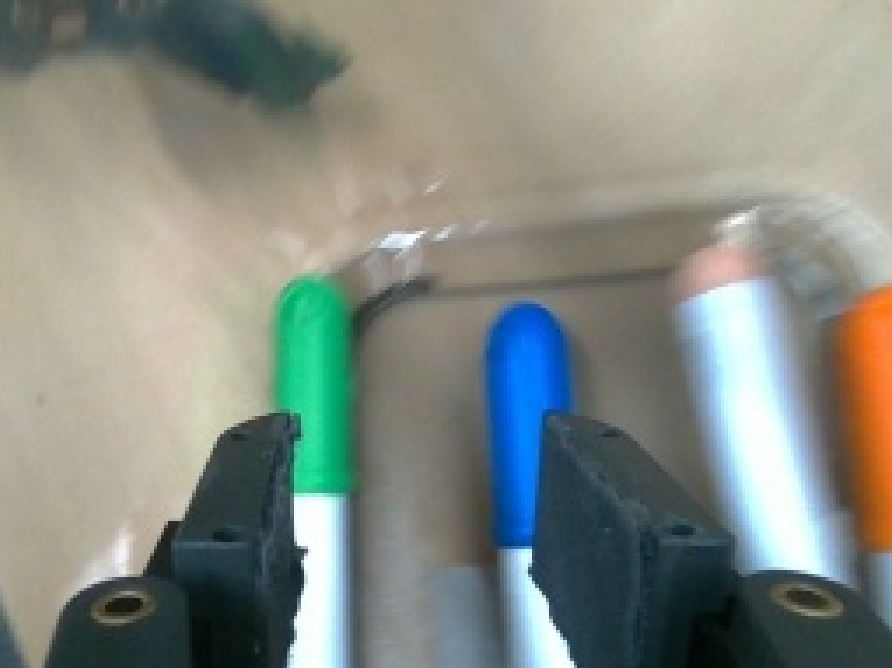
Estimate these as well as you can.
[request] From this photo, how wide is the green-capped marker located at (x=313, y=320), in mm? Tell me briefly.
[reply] The real-world width of the green-capped marker located at (x=313, y=320) is close to 16 millimeters.
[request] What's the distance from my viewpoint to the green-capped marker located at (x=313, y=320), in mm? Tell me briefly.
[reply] The estimated depth of the green-capped marker located at (x=313, y=320) from the camera is 162 millimeters.
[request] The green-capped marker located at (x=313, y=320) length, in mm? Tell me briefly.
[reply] The overall length of the green-capped marker located at (x=313, y=320) works out to 47 millimeters.
